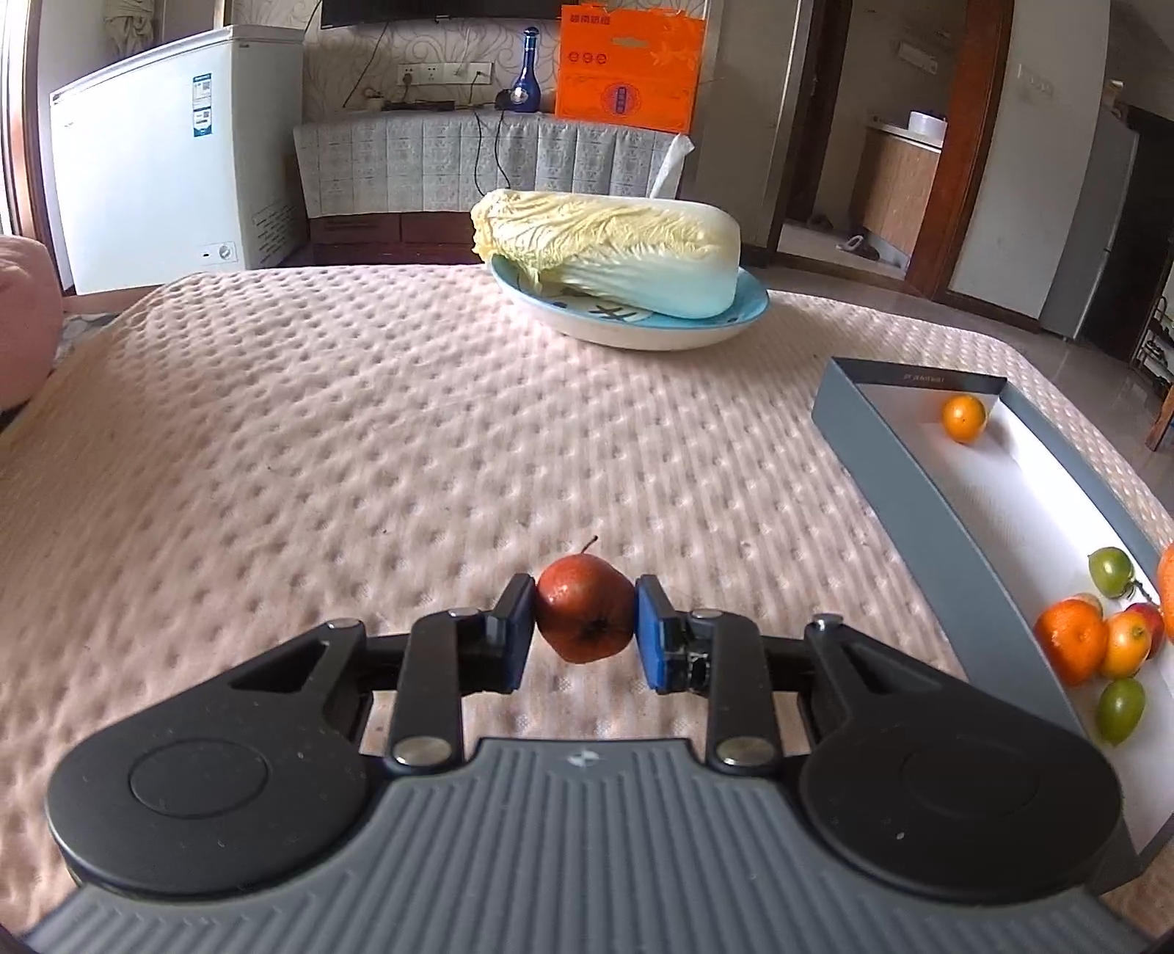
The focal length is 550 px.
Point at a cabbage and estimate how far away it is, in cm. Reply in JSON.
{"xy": [617, 249], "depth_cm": 34.4}
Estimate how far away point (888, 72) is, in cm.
236.3
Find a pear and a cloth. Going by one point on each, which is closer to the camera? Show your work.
Pear: at (584, 610), depth ≈ 13.7 cm
Cloth: at (367, 439), depth ≈ 25.3 cm
Depths: 13.7 < 25.3
Answer: pear
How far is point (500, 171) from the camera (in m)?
1.454
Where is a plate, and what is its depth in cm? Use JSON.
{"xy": [632, 329], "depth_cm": 31.2}
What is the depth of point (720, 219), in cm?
34.8
